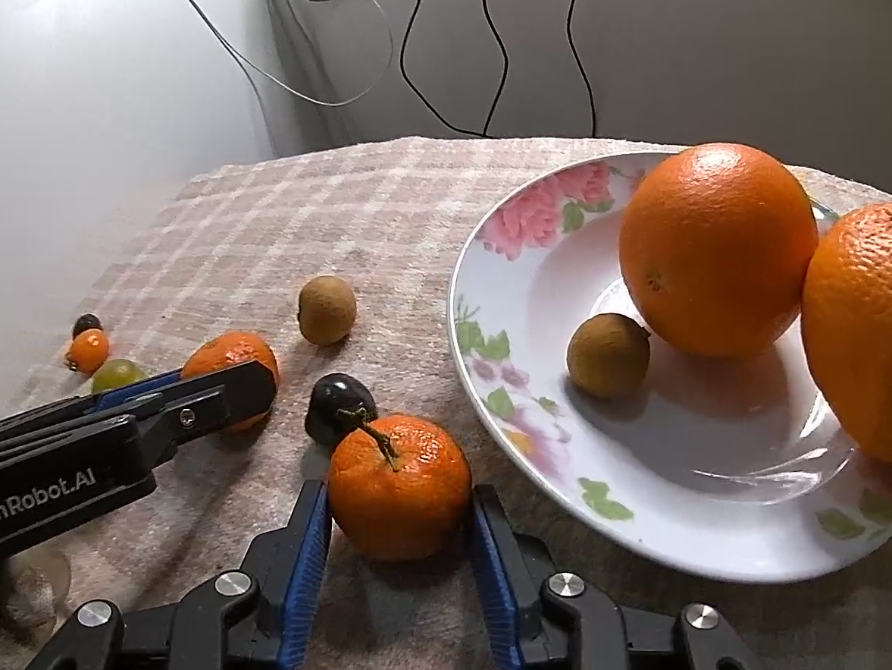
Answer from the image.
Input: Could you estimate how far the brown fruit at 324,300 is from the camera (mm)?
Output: It's roughly 182 mm from the lens.
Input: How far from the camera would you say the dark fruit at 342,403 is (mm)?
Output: Approximately 149 mm.
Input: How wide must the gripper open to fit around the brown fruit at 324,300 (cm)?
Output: Probably around 2.3 cm.
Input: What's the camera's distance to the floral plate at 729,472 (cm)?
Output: Estimated at 10.6 cm.
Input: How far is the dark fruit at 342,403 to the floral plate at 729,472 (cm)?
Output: It's about 12.2 cm.
